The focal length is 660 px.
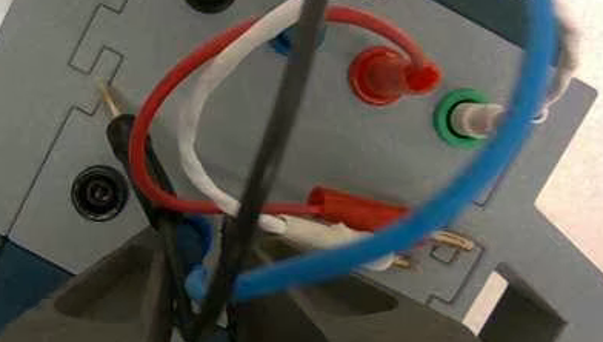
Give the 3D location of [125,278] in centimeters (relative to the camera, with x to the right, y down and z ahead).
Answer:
(-2.7, 1.7, 10.0)

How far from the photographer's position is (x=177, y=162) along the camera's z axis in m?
0.153

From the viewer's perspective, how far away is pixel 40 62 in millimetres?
148

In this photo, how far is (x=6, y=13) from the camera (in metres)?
0.145

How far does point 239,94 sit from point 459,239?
6.4 centimetres

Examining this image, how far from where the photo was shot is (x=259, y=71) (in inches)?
6.19

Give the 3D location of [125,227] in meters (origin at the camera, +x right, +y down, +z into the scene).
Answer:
(-0.043, 0.014, 0.158)

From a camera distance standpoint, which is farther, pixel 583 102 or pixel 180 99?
pixel 583 102

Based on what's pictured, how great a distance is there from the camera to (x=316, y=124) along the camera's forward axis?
0.162 meters

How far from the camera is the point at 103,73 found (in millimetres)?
151

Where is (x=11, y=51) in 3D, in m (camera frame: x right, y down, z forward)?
(-0.070, -0.029, 0.146)

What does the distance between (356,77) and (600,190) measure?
0.153 meters

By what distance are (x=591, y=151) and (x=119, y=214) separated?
0.189 m

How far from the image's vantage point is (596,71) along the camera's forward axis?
26.6cm

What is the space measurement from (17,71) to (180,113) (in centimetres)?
4.2

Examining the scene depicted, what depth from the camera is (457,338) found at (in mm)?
89

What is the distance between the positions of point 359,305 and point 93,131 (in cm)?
8.4

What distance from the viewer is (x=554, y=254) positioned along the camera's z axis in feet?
0.581
